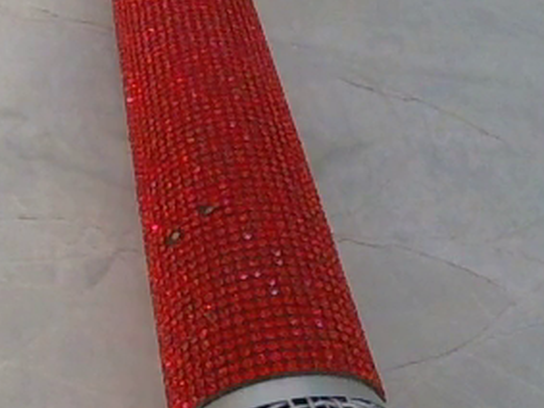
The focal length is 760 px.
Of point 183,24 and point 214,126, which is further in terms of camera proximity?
point 183,24

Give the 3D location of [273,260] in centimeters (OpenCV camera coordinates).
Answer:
(0.0, 1.0, 13.9)

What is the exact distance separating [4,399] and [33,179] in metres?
0.066

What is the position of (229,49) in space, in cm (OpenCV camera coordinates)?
(-1.1, -3.7, 18.6)

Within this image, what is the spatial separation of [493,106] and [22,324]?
155 millimetres

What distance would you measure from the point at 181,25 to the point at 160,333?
0.271ft

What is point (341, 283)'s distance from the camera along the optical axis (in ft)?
0.482

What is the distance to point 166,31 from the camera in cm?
19.0

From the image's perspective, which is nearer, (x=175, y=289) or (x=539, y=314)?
(x=175, y=289)

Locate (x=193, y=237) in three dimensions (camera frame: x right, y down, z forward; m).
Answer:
(-0.015, 0.007, 0.145)

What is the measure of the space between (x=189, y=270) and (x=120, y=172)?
0.238 ft

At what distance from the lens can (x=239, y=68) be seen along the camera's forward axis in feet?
0.598

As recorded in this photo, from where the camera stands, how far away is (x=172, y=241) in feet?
0.489

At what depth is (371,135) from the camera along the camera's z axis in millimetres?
226

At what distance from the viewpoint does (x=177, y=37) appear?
0.613 feet

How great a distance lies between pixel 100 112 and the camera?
0.220m

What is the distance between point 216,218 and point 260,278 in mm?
17

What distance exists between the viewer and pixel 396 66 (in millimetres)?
250

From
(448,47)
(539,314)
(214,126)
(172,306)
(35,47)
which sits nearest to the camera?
(172,306)

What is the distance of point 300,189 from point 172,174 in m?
0.027

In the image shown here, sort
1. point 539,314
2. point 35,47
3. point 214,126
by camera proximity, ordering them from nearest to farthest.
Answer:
point 214,126 → point 539,314 → point 35,47

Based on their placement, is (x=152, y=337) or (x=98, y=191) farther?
(x=98, y=191)

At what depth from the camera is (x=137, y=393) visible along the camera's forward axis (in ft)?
0.529
